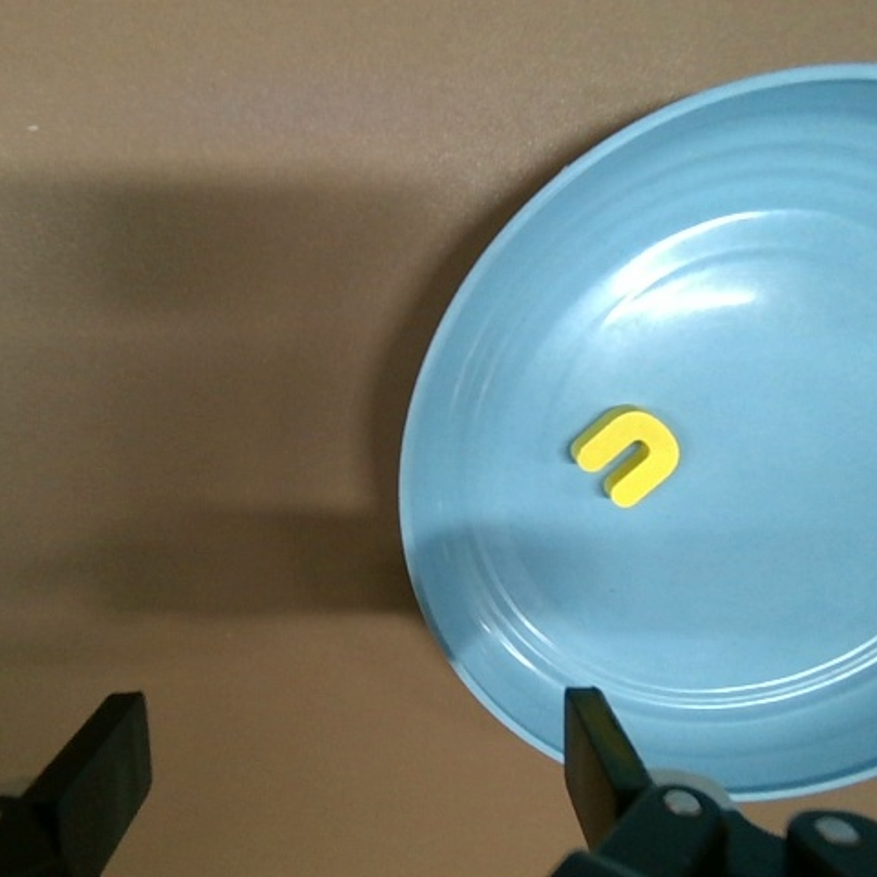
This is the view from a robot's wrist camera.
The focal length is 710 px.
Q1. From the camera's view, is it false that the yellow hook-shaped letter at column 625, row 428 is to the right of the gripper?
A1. No

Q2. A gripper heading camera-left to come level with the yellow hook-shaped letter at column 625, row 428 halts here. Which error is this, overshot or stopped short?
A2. Overshot

